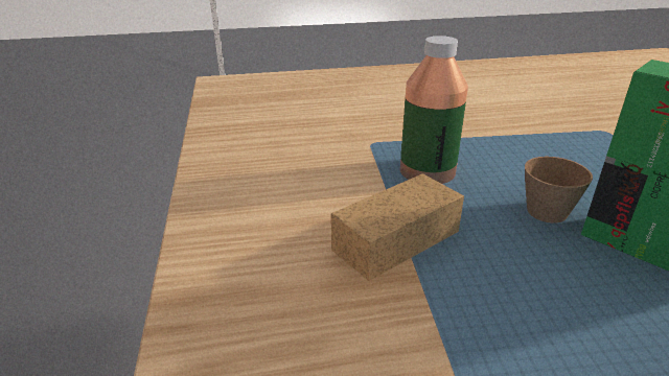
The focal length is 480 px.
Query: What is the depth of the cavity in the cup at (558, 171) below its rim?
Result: 4 centimeters
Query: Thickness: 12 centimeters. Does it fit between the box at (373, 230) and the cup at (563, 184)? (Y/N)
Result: N
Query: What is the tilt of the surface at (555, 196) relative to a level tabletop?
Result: 77°
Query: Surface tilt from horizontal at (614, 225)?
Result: 90°
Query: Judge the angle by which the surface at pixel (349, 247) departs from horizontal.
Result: 90°
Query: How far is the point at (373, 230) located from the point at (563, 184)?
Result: 21 centimeters
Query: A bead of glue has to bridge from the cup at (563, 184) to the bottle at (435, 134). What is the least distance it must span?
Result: 7 centimeters
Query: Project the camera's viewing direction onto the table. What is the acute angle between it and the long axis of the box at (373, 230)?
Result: 53°
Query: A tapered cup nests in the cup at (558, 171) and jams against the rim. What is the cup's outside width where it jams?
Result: 5 centimeters
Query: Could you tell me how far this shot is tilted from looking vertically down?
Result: 58°
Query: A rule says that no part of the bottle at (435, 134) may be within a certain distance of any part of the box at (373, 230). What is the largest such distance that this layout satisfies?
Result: 5 centimeters
